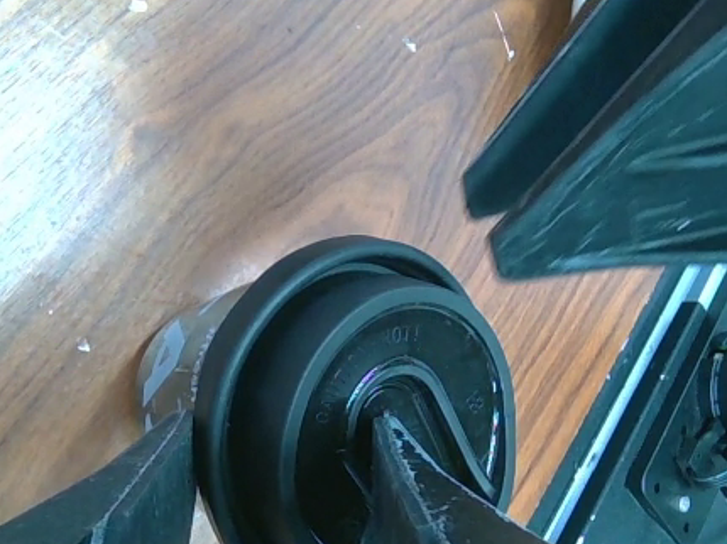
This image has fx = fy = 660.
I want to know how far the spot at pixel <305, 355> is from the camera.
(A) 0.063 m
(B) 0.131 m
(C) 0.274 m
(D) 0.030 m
(B) 0.131 m

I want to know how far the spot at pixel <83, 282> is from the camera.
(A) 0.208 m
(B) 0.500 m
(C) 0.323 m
(A) 0.208 m

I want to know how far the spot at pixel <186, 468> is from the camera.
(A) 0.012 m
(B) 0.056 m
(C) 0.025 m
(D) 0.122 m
(D) 0.122 m

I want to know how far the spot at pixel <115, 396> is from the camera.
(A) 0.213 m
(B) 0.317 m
(A) 0.213 m

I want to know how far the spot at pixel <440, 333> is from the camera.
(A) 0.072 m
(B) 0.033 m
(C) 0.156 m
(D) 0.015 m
(C) 0.156 m

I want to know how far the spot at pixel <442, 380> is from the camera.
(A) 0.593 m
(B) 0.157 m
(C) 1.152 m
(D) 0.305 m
(B) 0.157 m

